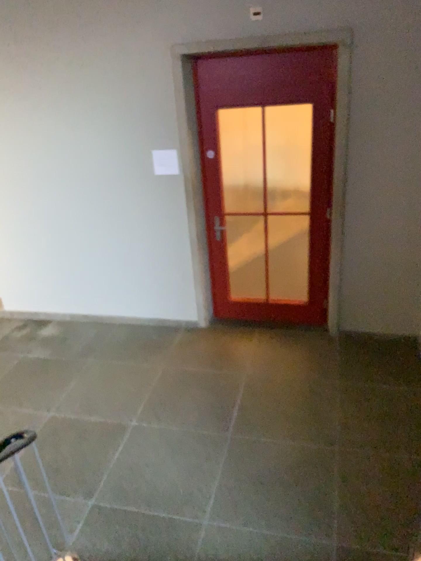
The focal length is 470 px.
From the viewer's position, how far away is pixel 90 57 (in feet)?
12.1

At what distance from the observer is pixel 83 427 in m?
3.51

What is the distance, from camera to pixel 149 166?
3.99 meters

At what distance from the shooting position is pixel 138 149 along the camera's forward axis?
3949 mm

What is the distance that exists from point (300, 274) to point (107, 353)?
191 cm

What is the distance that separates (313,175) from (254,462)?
2.24 m

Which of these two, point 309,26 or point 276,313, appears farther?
point 276,313

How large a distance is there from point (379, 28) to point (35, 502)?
365cm

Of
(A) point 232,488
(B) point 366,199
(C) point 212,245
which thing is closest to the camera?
(A) point 232,488

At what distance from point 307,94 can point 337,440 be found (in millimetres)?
2529

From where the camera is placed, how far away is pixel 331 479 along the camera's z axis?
115 inches

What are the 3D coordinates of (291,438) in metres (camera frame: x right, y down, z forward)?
(0.56, 1.12, 3.25)

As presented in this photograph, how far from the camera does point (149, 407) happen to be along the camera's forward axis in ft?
12.0

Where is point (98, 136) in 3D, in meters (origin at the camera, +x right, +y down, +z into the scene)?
(-0.93, -1.17, 3.98)

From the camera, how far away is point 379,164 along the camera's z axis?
354 centimetres

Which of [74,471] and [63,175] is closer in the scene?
[74,471]

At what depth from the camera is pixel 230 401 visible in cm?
363

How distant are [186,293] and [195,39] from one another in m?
2.16

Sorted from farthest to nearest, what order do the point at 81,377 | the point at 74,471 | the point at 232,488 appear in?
1. the point at 81,377
2. the point at 74,471
3. the point at 232,488

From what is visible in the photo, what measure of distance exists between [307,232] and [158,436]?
2.05 m

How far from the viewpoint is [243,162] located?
154 inches

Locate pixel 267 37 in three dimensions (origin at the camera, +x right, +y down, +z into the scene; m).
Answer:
(0.41, -1.68, 3.36)
